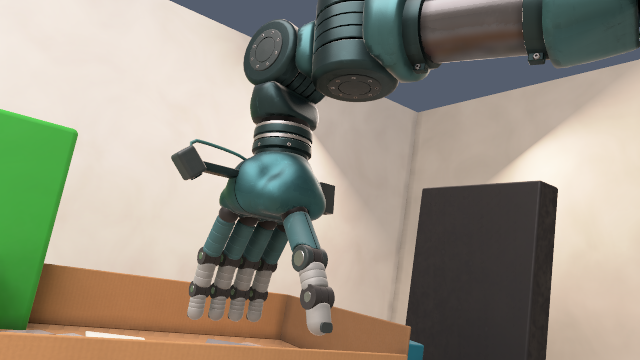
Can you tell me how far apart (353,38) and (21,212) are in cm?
112.1

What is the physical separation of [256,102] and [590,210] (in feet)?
8.52

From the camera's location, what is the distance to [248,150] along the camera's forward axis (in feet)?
9.76

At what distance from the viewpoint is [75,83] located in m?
2.44

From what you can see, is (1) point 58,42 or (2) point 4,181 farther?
(1) point 58,42

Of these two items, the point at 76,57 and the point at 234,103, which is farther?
the point at 234,103

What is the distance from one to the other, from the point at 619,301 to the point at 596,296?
0.11 m

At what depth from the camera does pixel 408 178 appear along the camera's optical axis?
147.69 inches

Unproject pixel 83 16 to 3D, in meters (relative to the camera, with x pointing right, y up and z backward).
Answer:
(-1.225, 0.847, -2.482)

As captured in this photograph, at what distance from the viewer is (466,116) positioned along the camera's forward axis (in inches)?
134.99

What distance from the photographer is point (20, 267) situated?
1189 mm

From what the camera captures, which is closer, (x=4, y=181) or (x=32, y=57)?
(x=4, y=181)

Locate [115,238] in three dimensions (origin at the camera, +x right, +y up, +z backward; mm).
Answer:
(-1069, -306, -2505)

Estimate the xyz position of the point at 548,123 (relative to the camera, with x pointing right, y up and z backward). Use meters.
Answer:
(1.378, 0.341, -2.889)

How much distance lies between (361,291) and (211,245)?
3067 mm

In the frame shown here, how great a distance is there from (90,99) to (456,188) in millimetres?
1875

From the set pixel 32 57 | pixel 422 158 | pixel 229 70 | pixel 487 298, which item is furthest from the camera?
pixel 422 158

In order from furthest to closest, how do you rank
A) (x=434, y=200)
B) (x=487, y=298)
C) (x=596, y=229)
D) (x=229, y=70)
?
(x=229, y=70), (x=596, y=229), (x=434, y=200), (x=487, y=298)

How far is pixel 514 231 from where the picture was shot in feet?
5.59

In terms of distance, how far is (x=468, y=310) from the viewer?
1.78m

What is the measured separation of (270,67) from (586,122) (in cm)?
272.6

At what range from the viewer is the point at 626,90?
256.1 cm

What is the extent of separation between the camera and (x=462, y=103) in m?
3.49
